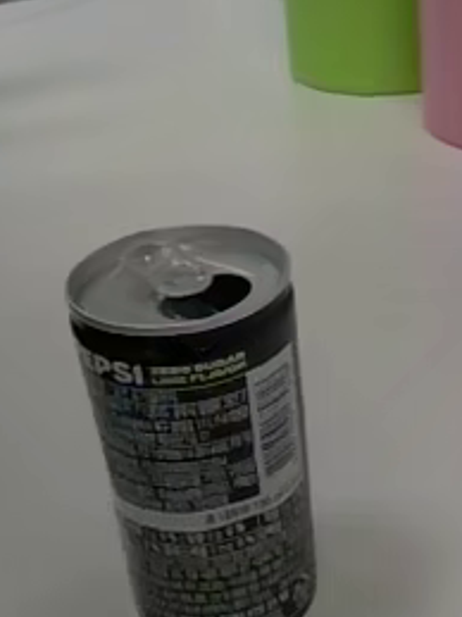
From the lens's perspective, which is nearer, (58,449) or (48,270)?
(58,449)

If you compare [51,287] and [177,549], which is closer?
[177,549]

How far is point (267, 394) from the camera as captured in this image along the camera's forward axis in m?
0.215

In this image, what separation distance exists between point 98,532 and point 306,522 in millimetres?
81

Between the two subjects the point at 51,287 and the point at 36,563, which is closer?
the point at 36,563

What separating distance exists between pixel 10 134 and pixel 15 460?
381 mm

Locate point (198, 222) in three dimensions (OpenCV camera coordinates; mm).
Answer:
(-16, -45, 506)

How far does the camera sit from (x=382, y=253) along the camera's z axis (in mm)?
451

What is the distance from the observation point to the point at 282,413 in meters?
0.221

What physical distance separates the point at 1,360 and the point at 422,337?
17.4cm

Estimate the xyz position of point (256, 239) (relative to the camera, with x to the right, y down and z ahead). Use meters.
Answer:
(0.007, -0.017, 0.234)

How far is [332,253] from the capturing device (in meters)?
0.456

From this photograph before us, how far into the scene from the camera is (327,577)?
268 mm

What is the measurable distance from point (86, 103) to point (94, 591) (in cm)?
50.5

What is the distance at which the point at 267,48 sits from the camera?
0.817 metres

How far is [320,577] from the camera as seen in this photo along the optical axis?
0.882ft

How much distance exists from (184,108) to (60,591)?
469 mm

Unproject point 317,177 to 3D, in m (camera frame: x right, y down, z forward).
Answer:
(0.051, -0.076, 0.548)

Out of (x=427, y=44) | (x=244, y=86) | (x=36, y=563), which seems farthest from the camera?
(x=244, y=86)

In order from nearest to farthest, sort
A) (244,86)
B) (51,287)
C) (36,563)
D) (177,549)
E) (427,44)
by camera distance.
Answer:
(177,549) → (36,563) → (51,287) → (427,44) → (244,86)

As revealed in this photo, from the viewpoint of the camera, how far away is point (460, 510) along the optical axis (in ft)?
0.941

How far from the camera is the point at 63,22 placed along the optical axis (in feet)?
3.186

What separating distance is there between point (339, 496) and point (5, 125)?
1.544 ft
